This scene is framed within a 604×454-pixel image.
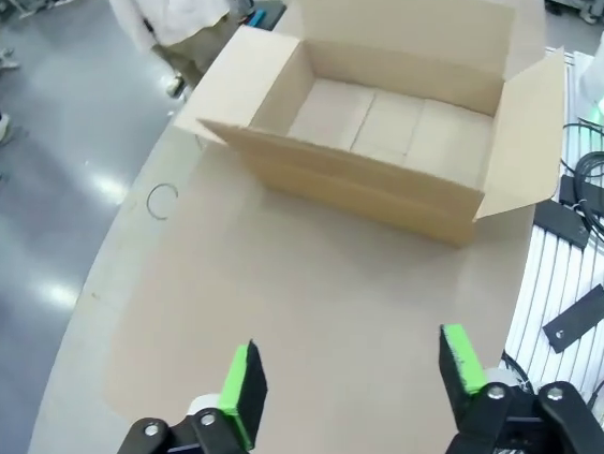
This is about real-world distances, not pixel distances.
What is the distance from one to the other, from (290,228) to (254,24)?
1372 millimetres

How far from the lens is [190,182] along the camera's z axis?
707 mm

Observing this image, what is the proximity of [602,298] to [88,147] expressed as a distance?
2.639 m

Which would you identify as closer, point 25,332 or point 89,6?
point 25,332

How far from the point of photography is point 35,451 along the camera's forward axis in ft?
4.936

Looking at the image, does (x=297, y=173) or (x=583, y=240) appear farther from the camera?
(x=583, y=240)

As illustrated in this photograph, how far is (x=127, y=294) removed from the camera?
5.563 ft

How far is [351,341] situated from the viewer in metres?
0.532

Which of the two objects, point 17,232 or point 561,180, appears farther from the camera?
point 17,232

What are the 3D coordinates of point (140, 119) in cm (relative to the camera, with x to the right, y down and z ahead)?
(-99.2, -65.6, 217.9)

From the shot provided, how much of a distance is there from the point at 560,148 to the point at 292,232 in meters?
0.410

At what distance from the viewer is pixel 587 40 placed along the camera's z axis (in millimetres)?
1660

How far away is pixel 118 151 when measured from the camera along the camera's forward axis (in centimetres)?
212.2

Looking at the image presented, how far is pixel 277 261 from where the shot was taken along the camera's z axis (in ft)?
1.987

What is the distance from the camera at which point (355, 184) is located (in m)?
0.475

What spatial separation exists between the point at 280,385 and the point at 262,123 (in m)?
0.408

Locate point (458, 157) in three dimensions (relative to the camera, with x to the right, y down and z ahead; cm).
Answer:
(25.6, -11.5, 59.5)

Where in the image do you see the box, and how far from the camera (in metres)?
(391, 133), 0.641 metres
